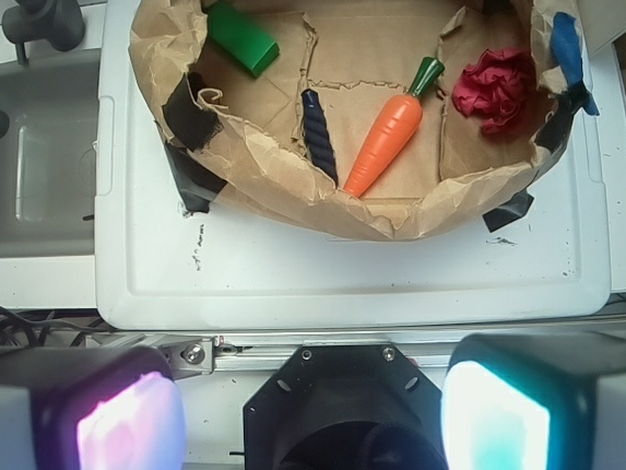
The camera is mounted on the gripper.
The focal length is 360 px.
What distance is point column 350, row 100 from the camera at?
a: 17 cm
b: 48 cm
c: 10 cm
d: 28 cm
-> d
Please compare point column 568, row 18 and point column 188, row 296 and say which is nearer to the camera.
a: point column 188, row 296
b: point column 568, row 18
-> b
Which is further into the scene, point column 624, row 53 or point column 210, row 108?
a: point column 210, row 108
b: point column 624, row 53
-> b
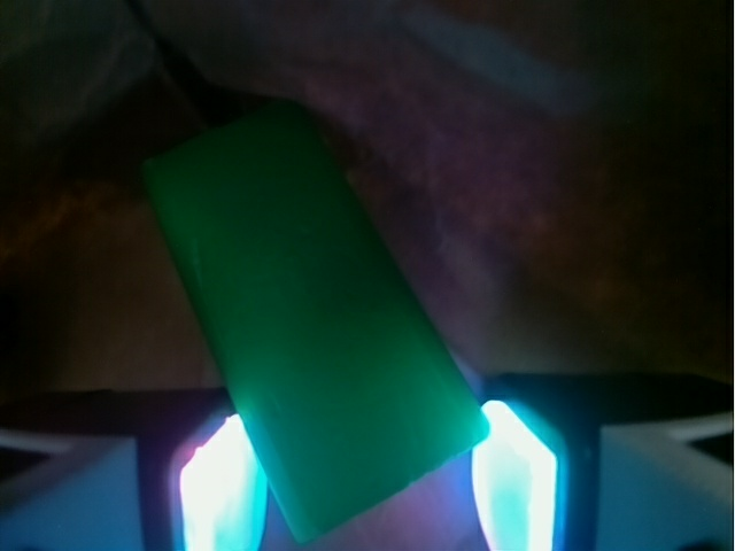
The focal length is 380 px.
What distance is point column 211, row 189 from the camera at?
a: 4 cm
b: 7 cm
-> b
